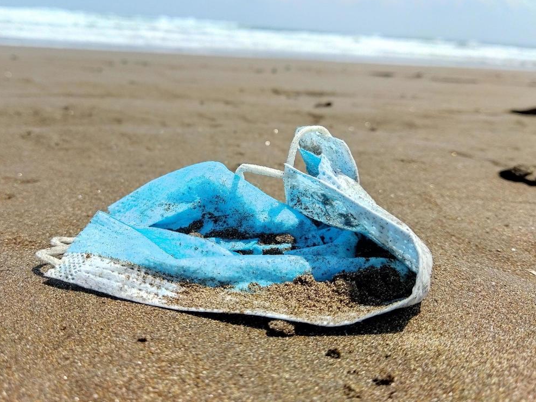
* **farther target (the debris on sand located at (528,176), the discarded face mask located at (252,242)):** the debris on sand
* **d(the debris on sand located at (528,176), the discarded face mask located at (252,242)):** 23.4 cm
